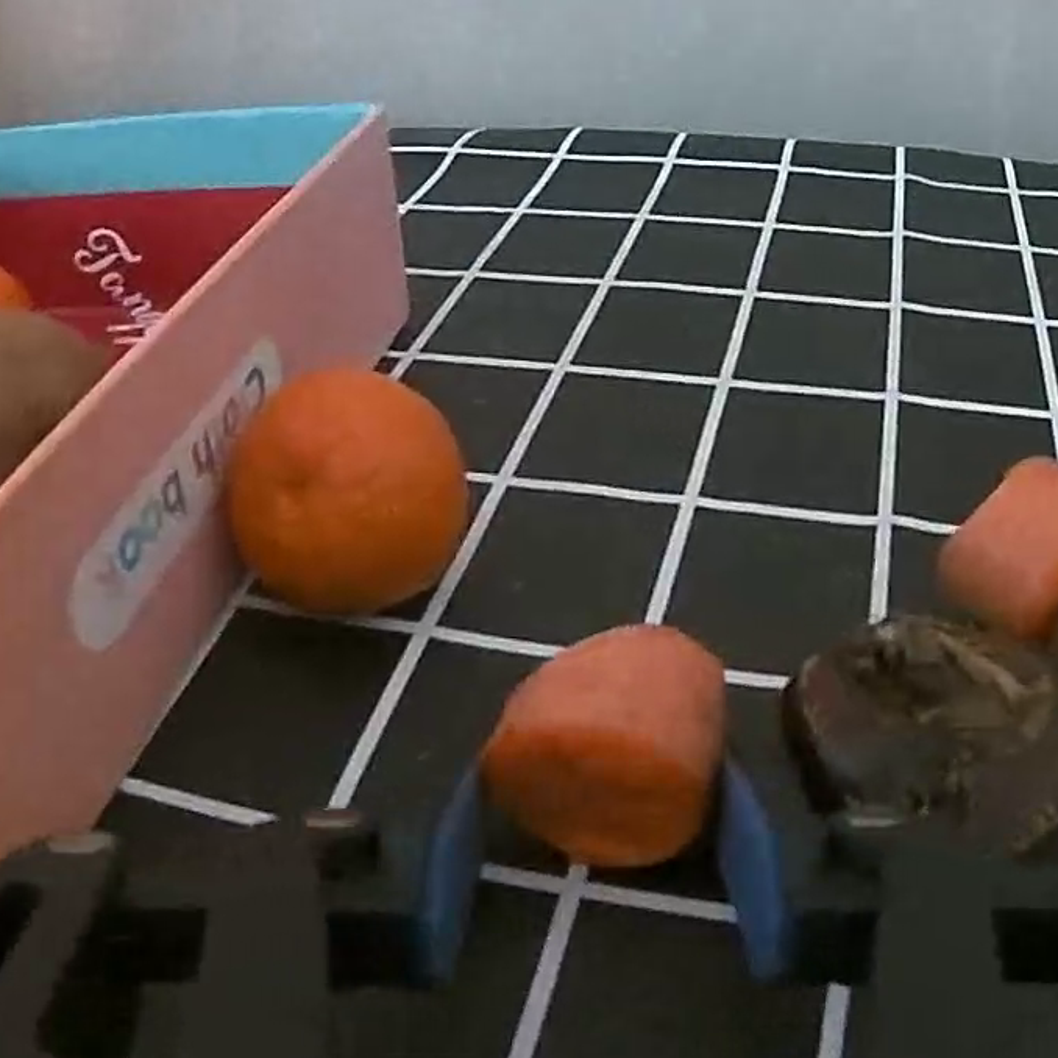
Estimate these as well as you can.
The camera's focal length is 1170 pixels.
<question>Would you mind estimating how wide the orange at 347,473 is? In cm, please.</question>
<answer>4.2 centimetres or so.</answer>
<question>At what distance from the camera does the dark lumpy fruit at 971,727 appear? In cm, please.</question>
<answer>Approximately 14.7 centimetres.</answer>
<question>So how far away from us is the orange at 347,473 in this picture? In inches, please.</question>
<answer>The camera is 7.4 inches from the orange at 347,473.</answer>
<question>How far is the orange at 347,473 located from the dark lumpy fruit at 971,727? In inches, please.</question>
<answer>The distance is about 4.2 inches.</answer>
